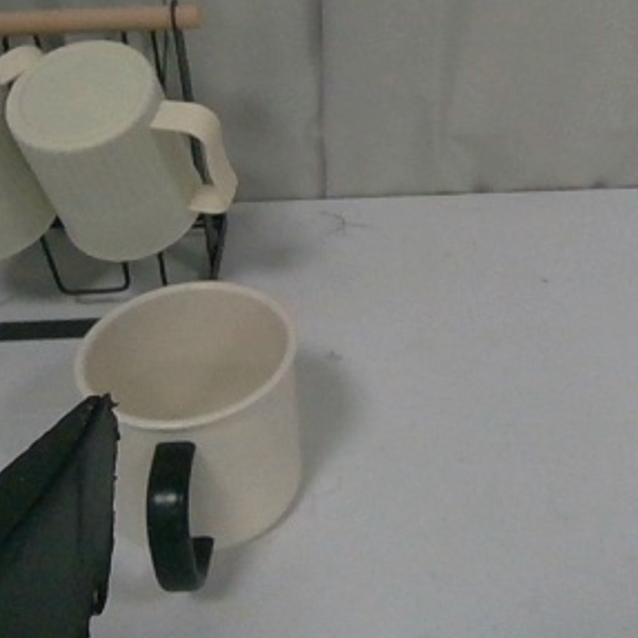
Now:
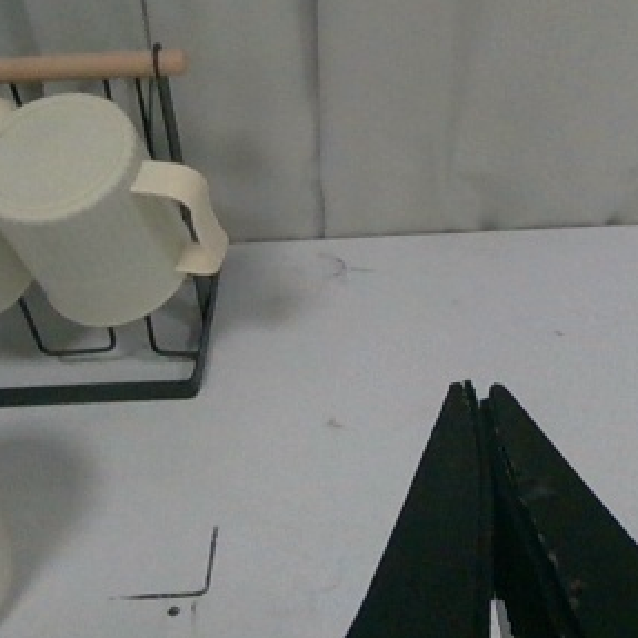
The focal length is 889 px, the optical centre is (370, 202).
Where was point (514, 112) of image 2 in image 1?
[504, 76]
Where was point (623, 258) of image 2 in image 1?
[607, 218]
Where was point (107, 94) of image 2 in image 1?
[127, 44]
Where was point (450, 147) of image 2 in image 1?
[444, 110]
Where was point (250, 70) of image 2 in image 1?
[258, 32]
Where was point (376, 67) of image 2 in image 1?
[376, 31]
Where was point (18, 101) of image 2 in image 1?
[44, 49]
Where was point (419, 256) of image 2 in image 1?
[414, 215]
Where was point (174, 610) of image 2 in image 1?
hidden
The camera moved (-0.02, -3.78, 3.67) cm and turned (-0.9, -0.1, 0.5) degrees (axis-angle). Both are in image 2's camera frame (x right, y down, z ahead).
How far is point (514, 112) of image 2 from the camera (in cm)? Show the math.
In image 1: (504, 76)
Lens distortion: small
With the camera's turn undone = (504, 76) rotated by (0.9, 0.1, -0.5) degrees = (505, 61)
Shift in y = 61 - 112 = -51 px
Pixels from centre = 61 - 202 = -141 px
Depth = (focal length * move down - pixels from centre * move ahead) / shift = (889 * (-3.78) - (-141) * 3.67) / (-51) = (-3360.42 - (-517.47)) / (-51) = -2842.95 / (-51) = 55.7 cm
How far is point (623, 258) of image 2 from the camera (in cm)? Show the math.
In image 1: (607, 218)
Lens distortion: small
With the camera's turn undone = (607, 218) rotated by (0.9, 0.1, -0.5) degrees = (609, 202)
Shift in y = 202 - 258 = -56 px
Pixels from centre = 202 - 202 = 0 px
Depth = (focal length * move down - pixels from centre * move ahead) / shift = (889 * (-3.78) - 0 * 3.67) / (-56) = (-3360.42 - 0) / (-56) = -3360.42 / (-56) = 60.0 cm
